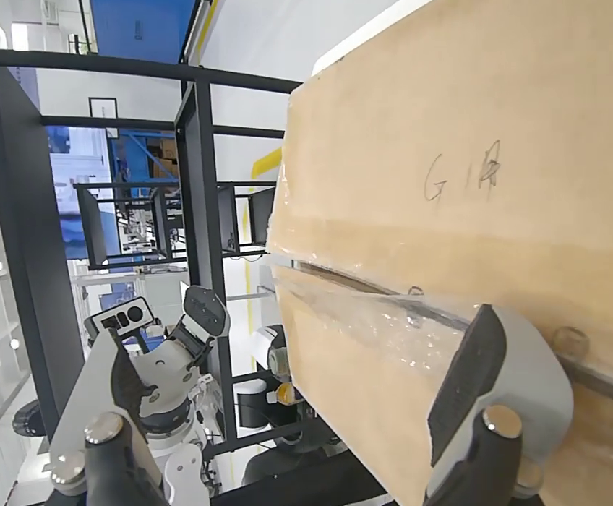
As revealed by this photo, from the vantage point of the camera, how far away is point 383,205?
0.555ft

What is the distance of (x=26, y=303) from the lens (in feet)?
1.826

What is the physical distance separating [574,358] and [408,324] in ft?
0.262

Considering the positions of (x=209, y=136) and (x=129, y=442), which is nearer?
(x=129, y=442)

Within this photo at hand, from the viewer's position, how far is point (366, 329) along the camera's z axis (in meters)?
0.191

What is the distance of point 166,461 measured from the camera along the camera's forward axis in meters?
0.358

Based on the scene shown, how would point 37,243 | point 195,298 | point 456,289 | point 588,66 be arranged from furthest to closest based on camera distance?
point 37,243 > point 195,298 > point 456,289 > point 588,66

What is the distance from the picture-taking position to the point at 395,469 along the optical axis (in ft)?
0.578

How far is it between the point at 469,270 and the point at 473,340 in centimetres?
5.1

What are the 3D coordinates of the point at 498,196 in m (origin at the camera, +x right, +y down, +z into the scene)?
(0.064, -0.019, 0.116)

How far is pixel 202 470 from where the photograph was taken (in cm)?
39.5

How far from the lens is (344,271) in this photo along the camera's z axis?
7.99 inches

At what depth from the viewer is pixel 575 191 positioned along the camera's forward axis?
0.094 meters

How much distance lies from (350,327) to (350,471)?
88.8 cm

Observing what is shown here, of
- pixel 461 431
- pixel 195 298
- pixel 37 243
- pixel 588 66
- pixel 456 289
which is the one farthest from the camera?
pixel 37 243

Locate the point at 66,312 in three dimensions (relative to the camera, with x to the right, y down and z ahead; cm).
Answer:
(-52.3, 12.8, 74.6)

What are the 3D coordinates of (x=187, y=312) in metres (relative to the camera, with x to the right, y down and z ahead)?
(-0.121, 0.060, 0.353)

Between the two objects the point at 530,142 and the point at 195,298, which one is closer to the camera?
the point at 530,142

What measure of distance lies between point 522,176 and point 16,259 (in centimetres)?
68.9

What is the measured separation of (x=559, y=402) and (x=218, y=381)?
0.751 meters

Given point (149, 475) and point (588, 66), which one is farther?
point (588, 66)

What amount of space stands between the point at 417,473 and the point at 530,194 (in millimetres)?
133

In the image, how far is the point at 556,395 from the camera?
6.5 cm
